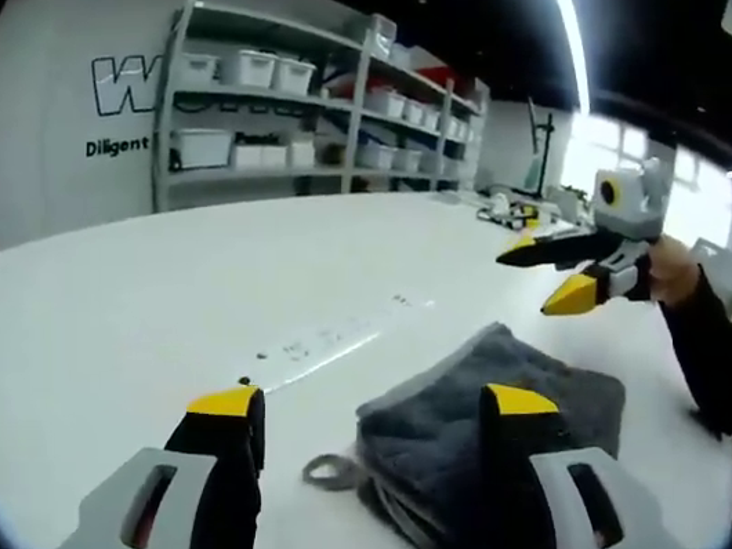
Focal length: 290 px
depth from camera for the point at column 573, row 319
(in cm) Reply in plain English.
From the viewpoint of this photo, the point at column 573, row 319 is 38.3 centimetres away.
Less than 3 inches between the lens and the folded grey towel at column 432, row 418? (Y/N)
N.
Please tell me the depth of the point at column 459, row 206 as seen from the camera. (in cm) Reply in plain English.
Seen from the camera, the point at column 459, row 206 lies at a depth of 117.1 centimetres.
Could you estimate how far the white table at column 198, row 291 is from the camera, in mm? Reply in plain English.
The camera is separated from the white table at column 198, row 291 by 319 millimetres.
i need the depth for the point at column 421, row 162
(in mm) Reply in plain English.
Along the camera's viewing axis, the point at column 421, row 162 is 3611 millimetres out.
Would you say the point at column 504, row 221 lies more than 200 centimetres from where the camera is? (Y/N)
N.
